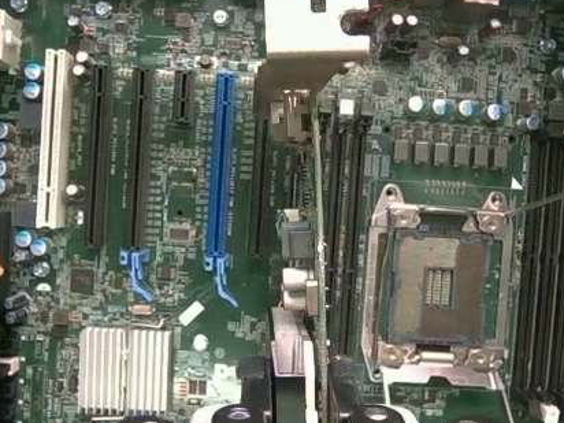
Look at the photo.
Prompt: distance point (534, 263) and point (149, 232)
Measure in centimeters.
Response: About 19.9 cm apart.

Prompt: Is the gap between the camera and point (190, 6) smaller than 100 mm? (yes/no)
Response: No.

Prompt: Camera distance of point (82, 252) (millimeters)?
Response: Approximately 269 mm.

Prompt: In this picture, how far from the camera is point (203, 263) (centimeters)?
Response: Its depth is about 27.2 cm.

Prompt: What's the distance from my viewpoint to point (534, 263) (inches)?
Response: 11.1 in or so.

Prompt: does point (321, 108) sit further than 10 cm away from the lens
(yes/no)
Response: Yes.

